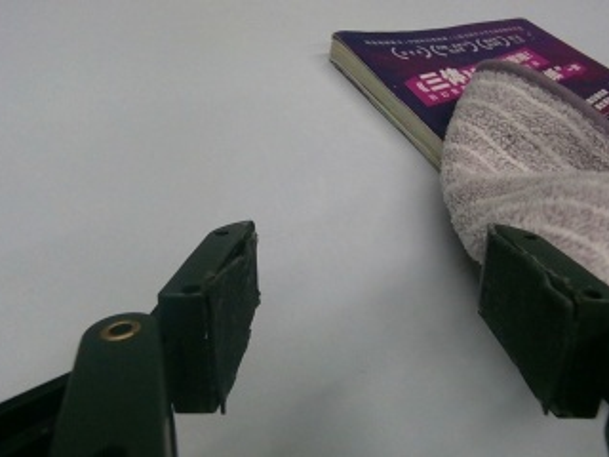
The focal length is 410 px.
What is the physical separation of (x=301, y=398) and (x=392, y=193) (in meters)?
0.105

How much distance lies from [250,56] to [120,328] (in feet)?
0.777

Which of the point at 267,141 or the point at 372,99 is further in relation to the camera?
the point at 372,99

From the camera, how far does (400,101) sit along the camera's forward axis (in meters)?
0.227

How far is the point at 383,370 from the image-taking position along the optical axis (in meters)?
0.141

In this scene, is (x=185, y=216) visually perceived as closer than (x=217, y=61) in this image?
Yes

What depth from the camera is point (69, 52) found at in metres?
0.255

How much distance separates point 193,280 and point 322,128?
0.551 feet

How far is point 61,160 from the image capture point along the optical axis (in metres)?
0.195

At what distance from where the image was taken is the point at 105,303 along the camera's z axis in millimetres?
151

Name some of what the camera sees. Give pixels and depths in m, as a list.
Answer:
- book [421, 65]: 0.257 m

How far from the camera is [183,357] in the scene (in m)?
0.069

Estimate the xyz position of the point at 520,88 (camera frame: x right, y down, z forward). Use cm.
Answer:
(9.9, -6.4, 18.3)

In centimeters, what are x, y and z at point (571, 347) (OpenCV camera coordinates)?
(4.5, 2.0, 6.7)

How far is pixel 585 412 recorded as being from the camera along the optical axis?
0.069 metres

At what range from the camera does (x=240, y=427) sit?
12.7cm

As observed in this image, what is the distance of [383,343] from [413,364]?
0.041ft

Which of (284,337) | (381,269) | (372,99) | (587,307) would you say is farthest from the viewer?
(372,99)
